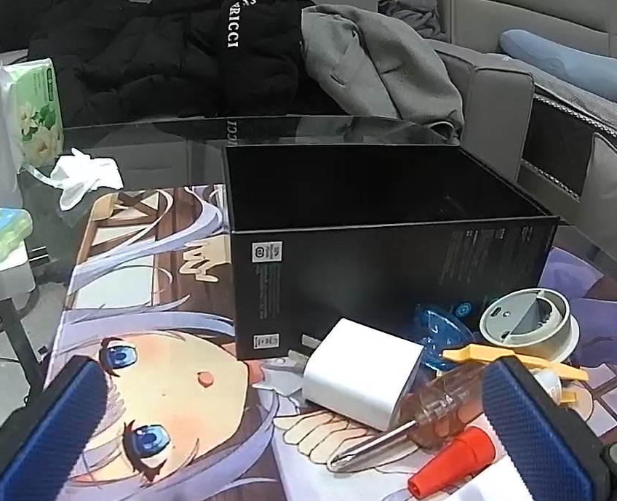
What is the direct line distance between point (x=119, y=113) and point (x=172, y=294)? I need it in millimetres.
About 696 millimetres
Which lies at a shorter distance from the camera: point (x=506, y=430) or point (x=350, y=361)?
Point (x=506, y=430)
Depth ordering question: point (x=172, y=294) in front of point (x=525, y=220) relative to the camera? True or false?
False
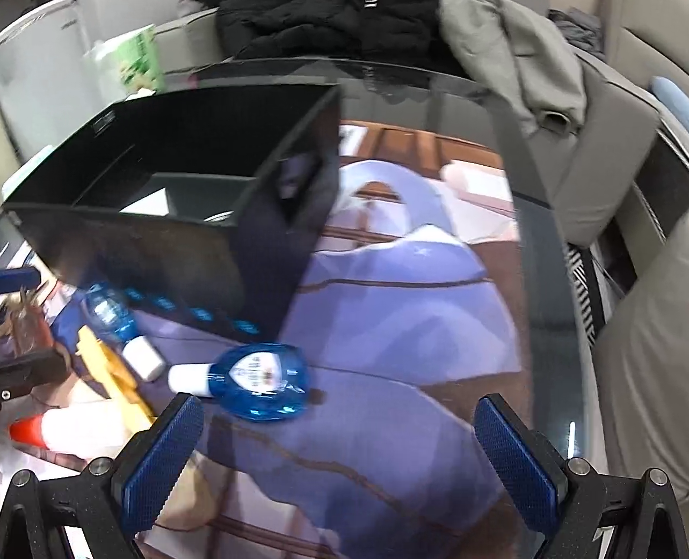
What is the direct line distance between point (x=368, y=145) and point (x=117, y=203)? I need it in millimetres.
About 203 millimetres
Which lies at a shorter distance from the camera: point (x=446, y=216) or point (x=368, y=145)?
Point (x=446, y=216)
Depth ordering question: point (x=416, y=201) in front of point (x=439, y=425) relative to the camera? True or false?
False
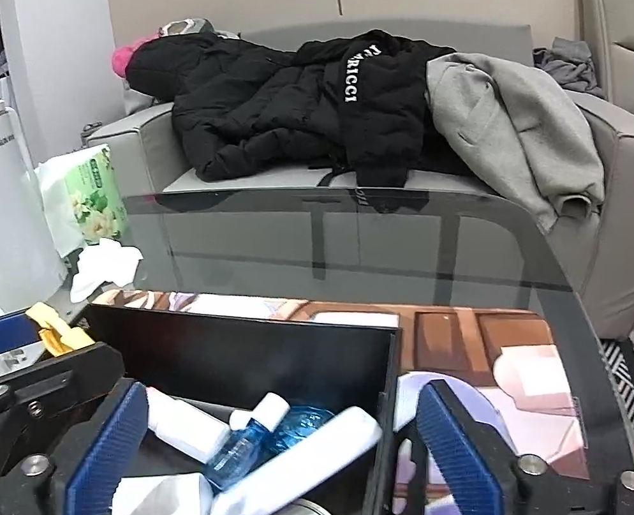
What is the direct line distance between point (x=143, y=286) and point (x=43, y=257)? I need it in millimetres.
About 132 millimetres
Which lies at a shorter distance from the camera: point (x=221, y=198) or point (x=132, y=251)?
Point (x=132, y=251)
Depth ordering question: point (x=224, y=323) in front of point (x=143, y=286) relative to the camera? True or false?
True
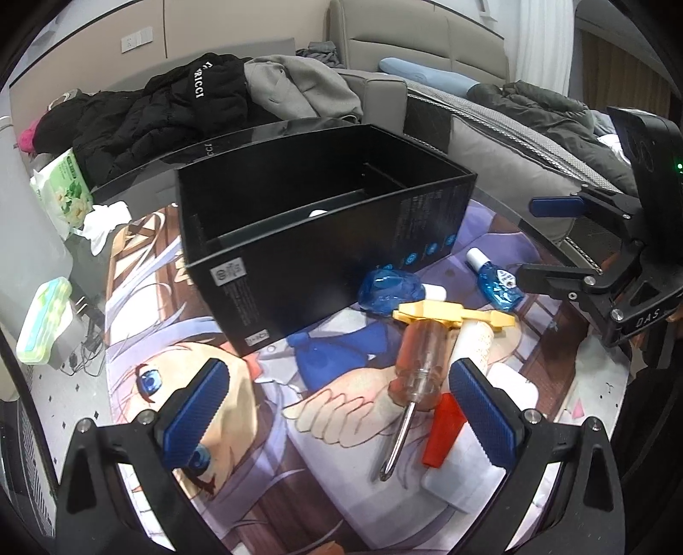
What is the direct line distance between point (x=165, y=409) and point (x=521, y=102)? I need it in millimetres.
About 1401 millimetres
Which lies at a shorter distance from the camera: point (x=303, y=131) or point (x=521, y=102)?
Point (x=303, y=131)
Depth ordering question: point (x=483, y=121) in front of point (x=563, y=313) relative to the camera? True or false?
False
